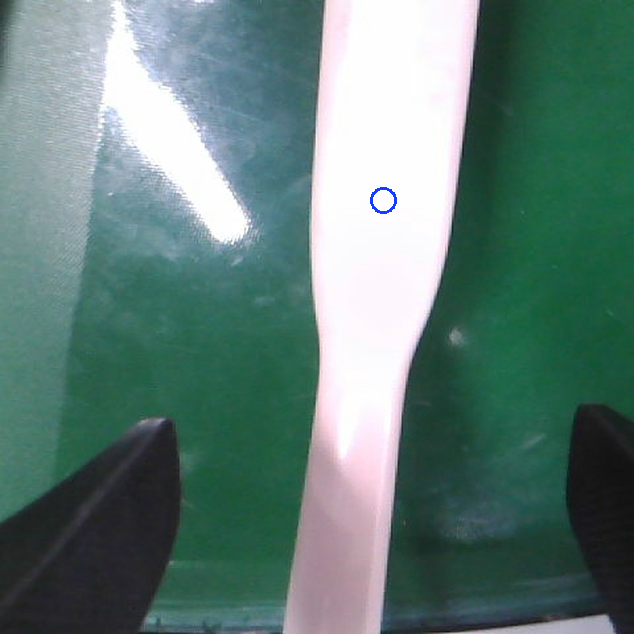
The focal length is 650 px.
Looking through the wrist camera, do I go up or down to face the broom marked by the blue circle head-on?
up
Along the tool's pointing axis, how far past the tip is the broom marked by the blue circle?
0.073 metres
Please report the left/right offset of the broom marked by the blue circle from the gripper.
right: 0.004 metres
